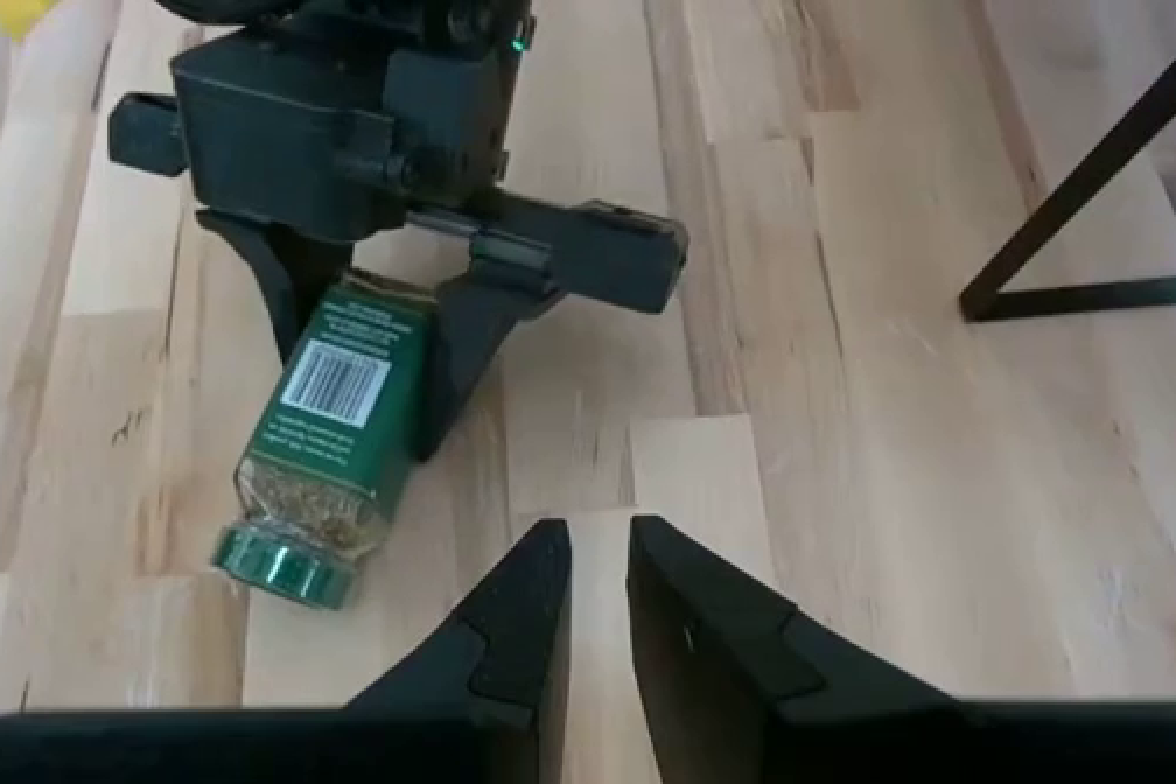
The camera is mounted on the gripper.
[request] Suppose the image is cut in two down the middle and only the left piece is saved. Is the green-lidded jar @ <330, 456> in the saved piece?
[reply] Yes
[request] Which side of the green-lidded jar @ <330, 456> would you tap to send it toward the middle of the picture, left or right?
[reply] Left
